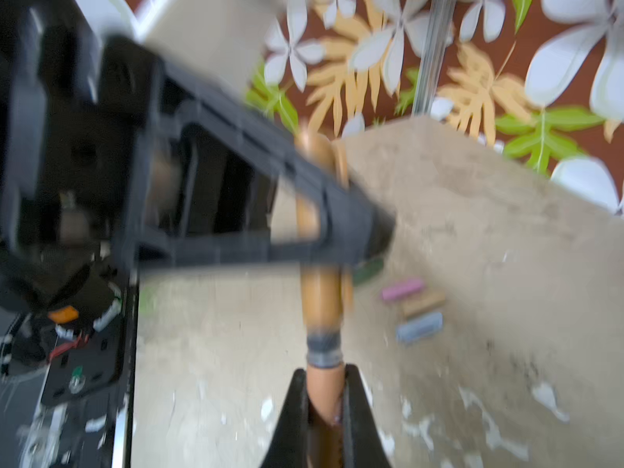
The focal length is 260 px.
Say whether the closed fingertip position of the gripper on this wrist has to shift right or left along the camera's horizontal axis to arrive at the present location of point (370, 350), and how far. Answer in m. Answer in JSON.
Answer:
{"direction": "right", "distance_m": 0.064}

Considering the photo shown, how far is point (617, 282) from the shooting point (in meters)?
0.327

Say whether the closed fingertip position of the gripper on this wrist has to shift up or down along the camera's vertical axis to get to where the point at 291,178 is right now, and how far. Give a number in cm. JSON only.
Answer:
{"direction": "up", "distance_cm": 6.4}

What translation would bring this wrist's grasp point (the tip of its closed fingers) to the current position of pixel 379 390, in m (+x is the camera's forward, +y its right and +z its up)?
(0.174, 0.067, -0.100)

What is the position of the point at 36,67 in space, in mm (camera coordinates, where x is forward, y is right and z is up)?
(69, -70, 40)

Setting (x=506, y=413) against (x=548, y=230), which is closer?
(x=506, y=413)

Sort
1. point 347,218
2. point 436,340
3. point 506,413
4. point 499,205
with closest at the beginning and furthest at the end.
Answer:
point 347,218
point 506,413
point 436,340
point 499,205

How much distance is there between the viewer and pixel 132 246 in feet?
0.287

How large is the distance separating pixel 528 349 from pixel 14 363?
58.2cm

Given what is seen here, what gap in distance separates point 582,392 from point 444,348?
128 millimetres

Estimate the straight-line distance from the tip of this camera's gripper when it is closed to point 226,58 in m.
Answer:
0.127

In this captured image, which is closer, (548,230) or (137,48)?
(137,48)

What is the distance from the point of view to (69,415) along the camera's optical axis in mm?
276

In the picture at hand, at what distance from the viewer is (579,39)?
1.343ft

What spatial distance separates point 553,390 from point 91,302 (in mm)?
510

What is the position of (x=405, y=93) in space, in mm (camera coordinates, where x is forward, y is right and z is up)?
(707, 255, 357)

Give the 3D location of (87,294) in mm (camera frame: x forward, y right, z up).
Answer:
(313, -260, -66)

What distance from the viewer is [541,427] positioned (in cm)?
23.6

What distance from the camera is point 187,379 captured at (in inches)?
11.50

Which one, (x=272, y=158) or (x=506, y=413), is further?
(x=506, y=413)

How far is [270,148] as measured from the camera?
7.6 centimetres

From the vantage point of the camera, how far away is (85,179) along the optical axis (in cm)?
8.0

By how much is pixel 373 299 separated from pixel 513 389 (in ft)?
0.526

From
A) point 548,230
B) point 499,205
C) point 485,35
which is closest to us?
point 548,230

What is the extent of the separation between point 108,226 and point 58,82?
42mm

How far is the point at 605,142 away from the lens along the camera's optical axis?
418 millimetres

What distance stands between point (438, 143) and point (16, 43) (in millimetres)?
653
